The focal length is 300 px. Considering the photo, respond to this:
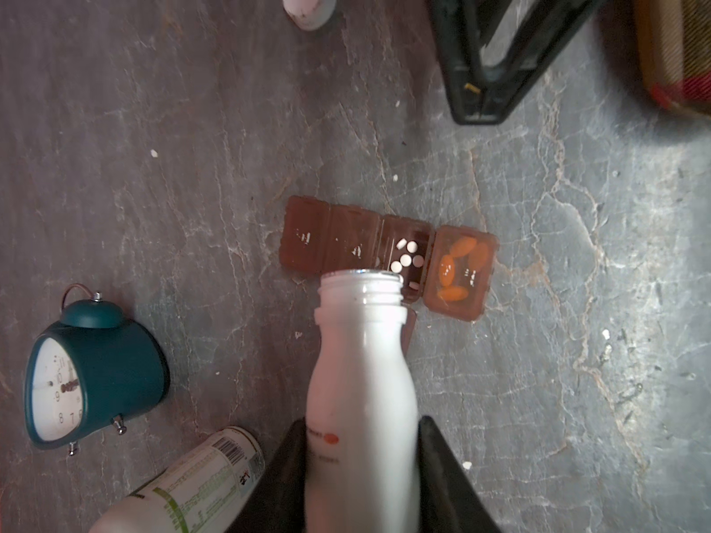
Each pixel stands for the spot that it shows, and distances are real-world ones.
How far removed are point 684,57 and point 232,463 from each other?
286 millimetres

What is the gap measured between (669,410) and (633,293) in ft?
0.165

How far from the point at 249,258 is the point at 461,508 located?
18.7cm

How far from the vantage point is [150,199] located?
0.814 ft

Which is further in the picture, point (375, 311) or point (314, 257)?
point (314, 257)

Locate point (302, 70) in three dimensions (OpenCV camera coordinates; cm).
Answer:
(-3.3, -11.6, 18.9)

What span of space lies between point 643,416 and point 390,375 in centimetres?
13.7

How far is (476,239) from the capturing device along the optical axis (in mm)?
136

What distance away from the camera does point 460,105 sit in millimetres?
86

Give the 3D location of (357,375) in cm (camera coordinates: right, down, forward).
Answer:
(0.1, 2.7, 8.1)

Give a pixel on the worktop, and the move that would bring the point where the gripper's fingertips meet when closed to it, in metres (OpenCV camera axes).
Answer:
(585, 369), offset (0.109, -0.004, 0.047)

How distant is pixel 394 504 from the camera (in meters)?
0.074

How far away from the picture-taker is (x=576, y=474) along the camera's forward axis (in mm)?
146

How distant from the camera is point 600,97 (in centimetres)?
13.4

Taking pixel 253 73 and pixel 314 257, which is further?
pixel 253 73

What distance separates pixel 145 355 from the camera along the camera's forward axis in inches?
9.35

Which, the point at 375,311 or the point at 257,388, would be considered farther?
the point at 257,388

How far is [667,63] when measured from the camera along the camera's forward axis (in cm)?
10.7
